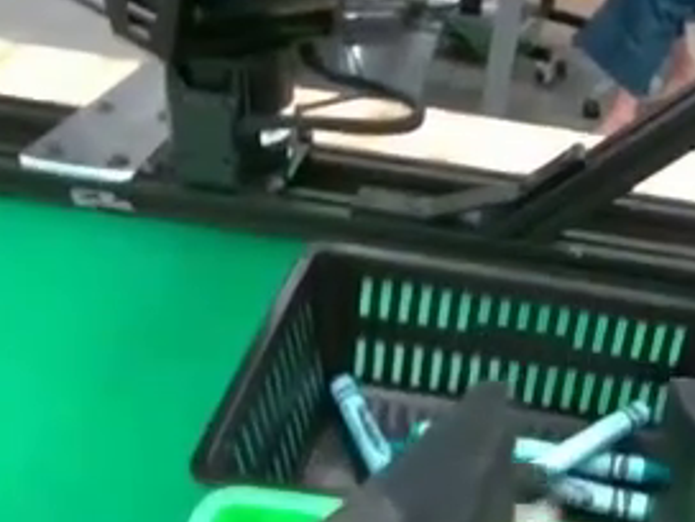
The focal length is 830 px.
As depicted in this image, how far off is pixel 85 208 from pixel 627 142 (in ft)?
0.80

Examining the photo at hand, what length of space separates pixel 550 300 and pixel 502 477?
0.673ft

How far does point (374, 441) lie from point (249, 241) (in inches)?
5.68

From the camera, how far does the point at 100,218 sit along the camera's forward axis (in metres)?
0.40

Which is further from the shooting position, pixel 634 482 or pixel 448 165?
pixel 448 165

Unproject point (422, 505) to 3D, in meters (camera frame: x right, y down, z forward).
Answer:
(0.007, 0.021, 0.070)

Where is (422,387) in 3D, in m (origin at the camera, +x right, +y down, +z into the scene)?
(0.028, 0.045, 0.295)

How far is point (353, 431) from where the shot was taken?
27.6cm

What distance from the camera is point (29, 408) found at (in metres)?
0.30

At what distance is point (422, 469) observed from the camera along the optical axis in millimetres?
78

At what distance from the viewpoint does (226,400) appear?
0.23 m

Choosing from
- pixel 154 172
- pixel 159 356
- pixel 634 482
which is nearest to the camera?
pixel 634 482

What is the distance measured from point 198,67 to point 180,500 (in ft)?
0.61

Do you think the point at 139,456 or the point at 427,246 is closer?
the point at 139,456

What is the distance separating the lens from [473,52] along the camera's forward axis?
2.56m

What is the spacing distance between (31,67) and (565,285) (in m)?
0.40

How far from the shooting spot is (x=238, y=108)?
0.38 m

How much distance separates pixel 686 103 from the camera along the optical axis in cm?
32.8

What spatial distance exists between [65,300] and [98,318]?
18 millimetres

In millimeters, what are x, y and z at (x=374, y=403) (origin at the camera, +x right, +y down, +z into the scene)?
(10, 49, 291)

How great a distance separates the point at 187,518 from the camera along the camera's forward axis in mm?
264

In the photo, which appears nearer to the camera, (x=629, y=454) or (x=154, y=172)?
(x=629, y=454)

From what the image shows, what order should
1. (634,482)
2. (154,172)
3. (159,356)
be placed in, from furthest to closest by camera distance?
(154,172)
(159,356)
(634,482)
